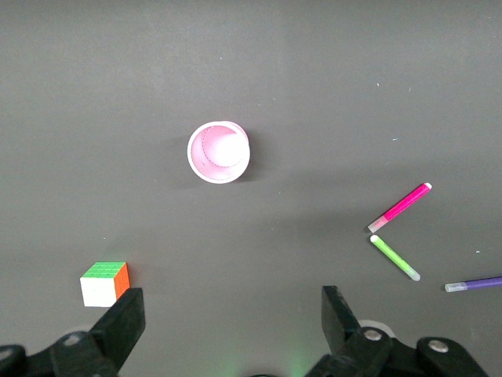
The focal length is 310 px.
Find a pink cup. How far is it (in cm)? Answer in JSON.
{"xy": [219, 151], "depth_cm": 53.0}
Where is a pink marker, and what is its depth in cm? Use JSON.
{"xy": [401, 206], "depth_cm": 55.2}
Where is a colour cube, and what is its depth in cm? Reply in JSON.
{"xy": [105, 283], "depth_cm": 54.1}
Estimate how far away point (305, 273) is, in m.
0.598
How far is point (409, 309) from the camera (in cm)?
61.9
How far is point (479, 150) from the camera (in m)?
0.530
